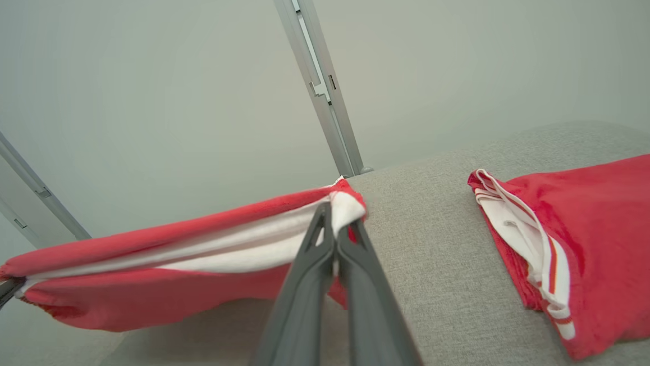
From where the picture was taken, the surface at [105, 20] is about 65 cm away.
The range from the camera to the surface at [607, 17] is 55 cm.
The camera is separated from the surface at [621, 15] by 55 cm.
Looking through the camera, the surface at [526, 197] is about 25 cm away.
The distance between the lens and the surface at [307, 82] is 69 cm.
The Euclidean distance from the surface at [597, 347] to the surface at [621, 15] measures 76 cm.
